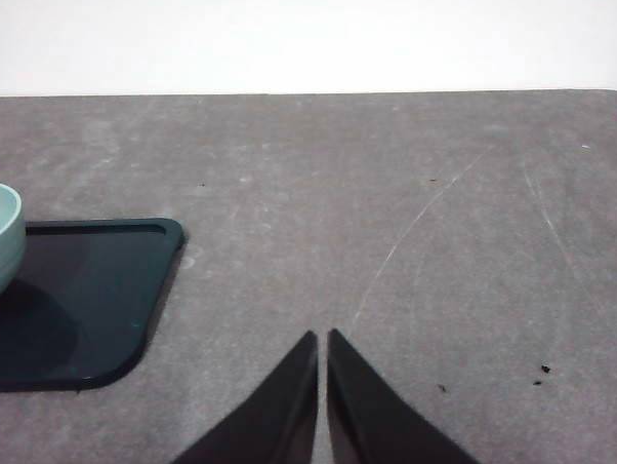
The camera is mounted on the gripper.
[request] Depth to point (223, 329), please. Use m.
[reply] Roughly 0.285 m.
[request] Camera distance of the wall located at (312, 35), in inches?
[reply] Estimated at 24.9 in.
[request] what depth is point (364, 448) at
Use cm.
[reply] Approximately 7.2 cm.
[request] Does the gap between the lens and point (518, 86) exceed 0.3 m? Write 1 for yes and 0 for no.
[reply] 1
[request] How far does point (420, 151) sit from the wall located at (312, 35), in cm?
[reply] My estimate is 25.0 cm.
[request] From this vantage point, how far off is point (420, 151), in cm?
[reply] The camera is 50.5 cm from point (420, 151).
